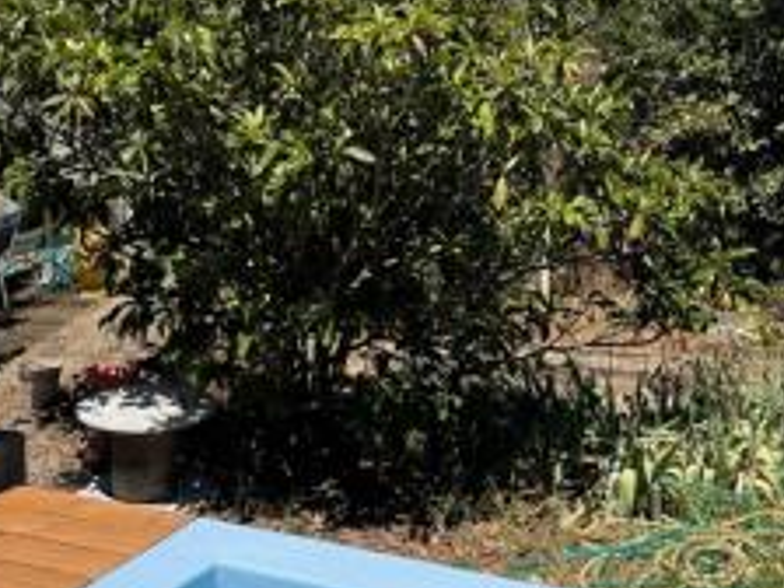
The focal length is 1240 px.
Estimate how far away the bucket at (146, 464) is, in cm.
519.5
